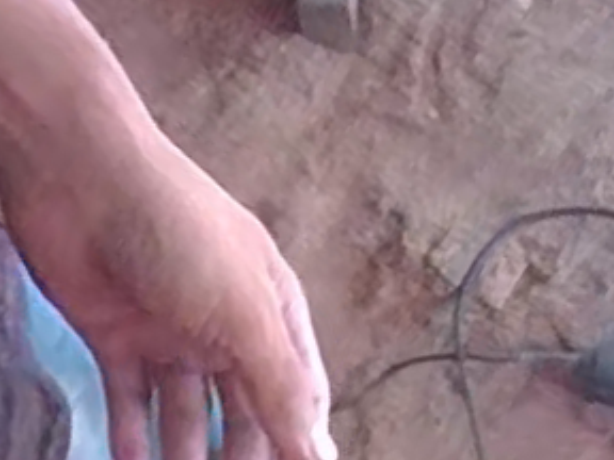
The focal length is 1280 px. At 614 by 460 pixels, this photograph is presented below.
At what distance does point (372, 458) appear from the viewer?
4.105ft

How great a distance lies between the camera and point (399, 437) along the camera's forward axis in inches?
49.35

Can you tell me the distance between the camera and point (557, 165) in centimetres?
125.9

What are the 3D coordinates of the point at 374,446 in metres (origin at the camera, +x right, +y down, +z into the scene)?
(0.066, 0.213, 1.255)

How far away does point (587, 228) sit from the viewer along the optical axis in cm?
124.2

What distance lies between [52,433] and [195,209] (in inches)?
5.01

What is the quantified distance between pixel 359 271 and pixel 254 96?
21.4 cm

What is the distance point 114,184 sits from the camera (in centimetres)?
42.7

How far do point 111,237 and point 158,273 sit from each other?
19mm

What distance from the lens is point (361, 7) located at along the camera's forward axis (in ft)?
4.358

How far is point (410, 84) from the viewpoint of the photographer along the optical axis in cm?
130.4

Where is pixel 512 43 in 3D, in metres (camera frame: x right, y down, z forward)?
(0.207, -0.187, 1.278)

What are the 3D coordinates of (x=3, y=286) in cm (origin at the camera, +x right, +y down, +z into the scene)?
(-11.6, 2.2, 51.0)

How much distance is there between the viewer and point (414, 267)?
1269mm

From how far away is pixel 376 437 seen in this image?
4.117 feet
